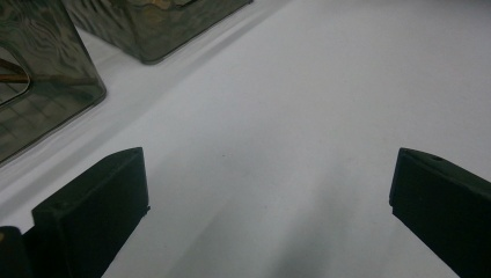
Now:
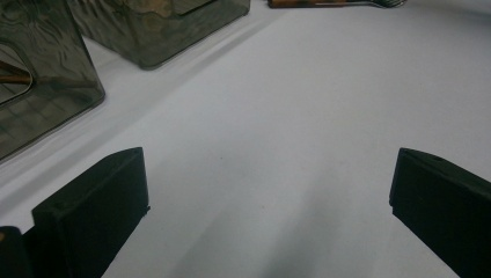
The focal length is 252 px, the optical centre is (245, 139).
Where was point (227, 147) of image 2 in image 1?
[230, 144]
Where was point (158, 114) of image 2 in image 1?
[159, 110]
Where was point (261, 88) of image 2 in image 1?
[266, 81]
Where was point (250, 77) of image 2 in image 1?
[255, 69]
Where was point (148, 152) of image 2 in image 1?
[149, 151]
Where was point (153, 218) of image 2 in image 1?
[153, 218]
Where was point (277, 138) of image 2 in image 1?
[282, 134]
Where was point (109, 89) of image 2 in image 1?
[110, 86]
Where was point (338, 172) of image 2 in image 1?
[346, 169]
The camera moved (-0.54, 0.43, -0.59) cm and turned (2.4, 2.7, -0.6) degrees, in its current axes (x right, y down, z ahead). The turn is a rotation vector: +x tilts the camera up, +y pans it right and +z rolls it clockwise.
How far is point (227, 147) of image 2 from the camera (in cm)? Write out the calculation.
Match in image 1: (230, 144)
Lens distortion: small
Corrected for the turn = (230, 144) rotated by (-2.4, -2.7, 0.6) degrees = (218, 154)
Disparity in x = 218 − 227 = -9 px, too small to triangulate
Estimated depth ≈ 16.4 cm
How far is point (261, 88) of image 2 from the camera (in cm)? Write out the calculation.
Match in image 1: (266, 81)
Lens distortion: small
Corrected for the turn = (266, 81) rotated by (-2.4, -2.7, 0.6) degrees = (254, 92)
Disparity in x = 254 − 261 = -7 px, too small to triangulate
Estimated depth ≈ 20.4 cm
